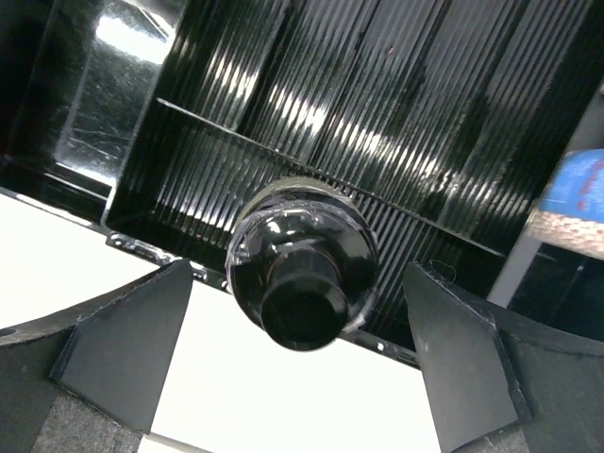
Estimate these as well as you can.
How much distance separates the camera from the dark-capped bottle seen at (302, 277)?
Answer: 10.2 centimetres, roughly.
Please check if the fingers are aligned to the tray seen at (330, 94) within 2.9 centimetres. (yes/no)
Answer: yes
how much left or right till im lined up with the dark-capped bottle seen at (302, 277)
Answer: My estimate is 0.4 centimetres to the right.
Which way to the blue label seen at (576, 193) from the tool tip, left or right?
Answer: Going by the photo, right.
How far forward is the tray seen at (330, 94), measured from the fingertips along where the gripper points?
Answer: Roughly 12.3 centimetres.
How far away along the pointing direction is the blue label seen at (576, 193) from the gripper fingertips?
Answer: About 5.1 centimetres along the axis.
